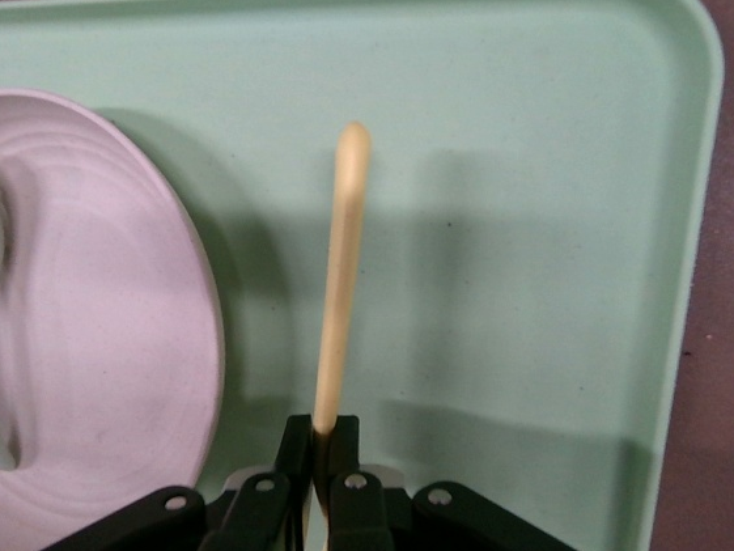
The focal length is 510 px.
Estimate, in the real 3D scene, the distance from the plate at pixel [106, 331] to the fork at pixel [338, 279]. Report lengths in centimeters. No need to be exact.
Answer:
13 cm
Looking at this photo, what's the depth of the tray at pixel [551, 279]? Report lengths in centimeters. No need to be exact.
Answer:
16 cm
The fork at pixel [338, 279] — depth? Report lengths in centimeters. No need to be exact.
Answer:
14 cm
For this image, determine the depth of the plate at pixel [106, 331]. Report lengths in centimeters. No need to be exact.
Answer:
22 cm
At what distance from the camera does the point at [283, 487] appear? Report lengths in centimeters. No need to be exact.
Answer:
12 cm
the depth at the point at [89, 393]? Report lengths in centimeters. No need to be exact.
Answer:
22 cm
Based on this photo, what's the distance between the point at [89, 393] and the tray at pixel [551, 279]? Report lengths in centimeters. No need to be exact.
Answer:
20 cm
